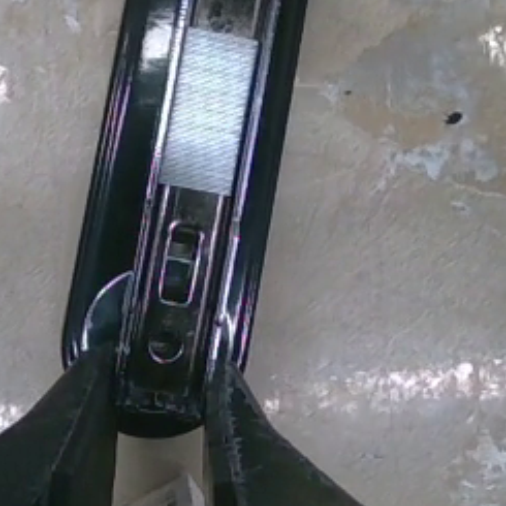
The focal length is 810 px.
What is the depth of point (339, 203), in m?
0.162
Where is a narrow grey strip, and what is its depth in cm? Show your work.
Position in the image: (213, 89)
Opposite edges: (194, 188), (222, 33)
Size in pixels = √((222 − 194)² + (188 − 33)²) = 158 px
Actual size ≈ 2.8 cm
Distance = focal length × actual size / size in pixels = 810 × 2.8 / 158 = 14.4 cm
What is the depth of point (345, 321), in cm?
16.4
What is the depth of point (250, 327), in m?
0.151
